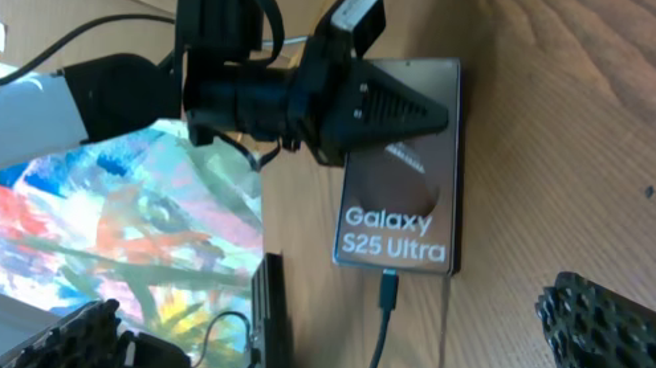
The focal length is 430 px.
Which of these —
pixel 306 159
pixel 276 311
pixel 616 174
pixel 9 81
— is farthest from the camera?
pixel 306 159

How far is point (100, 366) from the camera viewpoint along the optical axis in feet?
0.289

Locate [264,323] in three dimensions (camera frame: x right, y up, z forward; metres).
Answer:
(-0.072, -0.158, 0.492)

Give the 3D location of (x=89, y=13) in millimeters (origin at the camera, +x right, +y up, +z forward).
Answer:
(-409, 291, 708)

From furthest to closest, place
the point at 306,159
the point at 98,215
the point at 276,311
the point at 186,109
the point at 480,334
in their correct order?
the point at 98,215 → the point at 306,159 → the point at 276,311 → the point at 186,109 → the point at 480,334

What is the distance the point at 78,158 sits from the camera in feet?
2.884

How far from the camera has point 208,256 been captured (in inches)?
43.76

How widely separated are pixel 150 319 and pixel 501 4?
1.260m

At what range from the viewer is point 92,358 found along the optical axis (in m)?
0.085

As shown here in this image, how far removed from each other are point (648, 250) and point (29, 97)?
347mm

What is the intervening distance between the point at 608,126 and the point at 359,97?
144mm

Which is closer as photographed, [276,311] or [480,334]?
[480,334]

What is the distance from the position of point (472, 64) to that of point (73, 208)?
953mm

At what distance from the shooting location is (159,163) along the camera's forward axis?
91.4cm

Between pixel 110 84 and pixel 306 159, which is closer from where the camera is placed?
pixel 110 84

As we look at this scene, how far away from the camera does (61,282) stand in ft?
3.633

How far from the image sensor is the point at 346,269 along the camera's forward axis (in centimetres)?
40.7

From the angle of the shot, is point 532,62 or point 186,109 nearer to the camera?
point 532,62

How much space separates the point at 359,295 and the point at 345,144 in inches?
5.82

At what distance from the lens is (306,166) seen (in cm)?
58.8

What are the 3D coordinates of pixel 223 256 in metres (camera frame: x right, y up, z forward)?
(-0.272, -0.187, 1.118)

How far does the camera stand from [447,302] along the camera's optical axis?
0.276m

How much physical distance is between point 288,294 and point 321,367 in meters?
0.134
